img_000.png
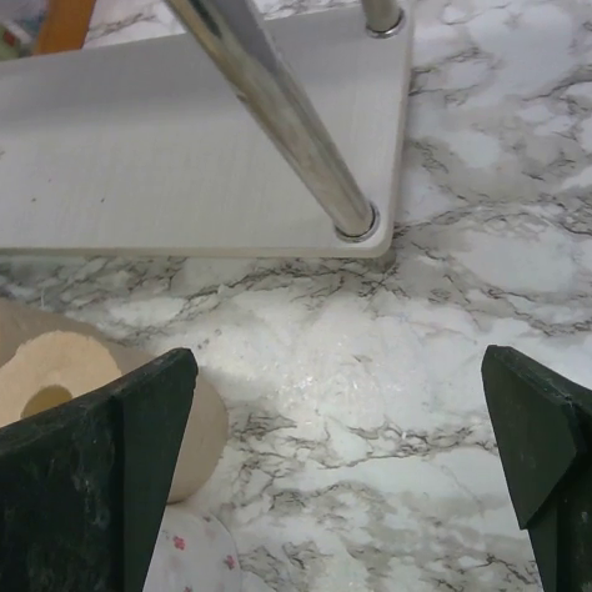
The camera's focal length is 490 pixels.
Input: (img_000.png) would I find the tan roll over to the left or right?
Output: left
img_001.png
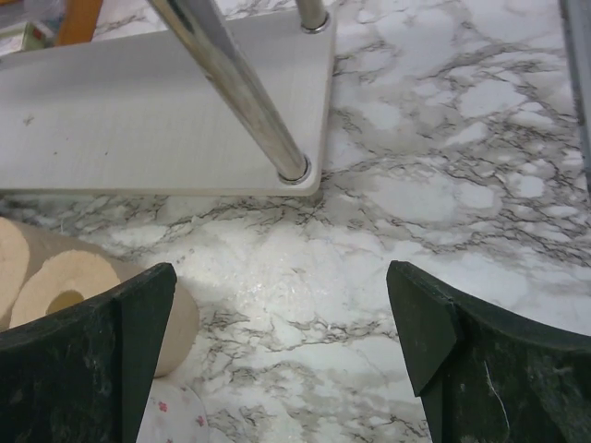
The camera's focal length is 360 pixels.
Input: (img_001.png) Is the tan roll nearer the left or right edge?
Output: left
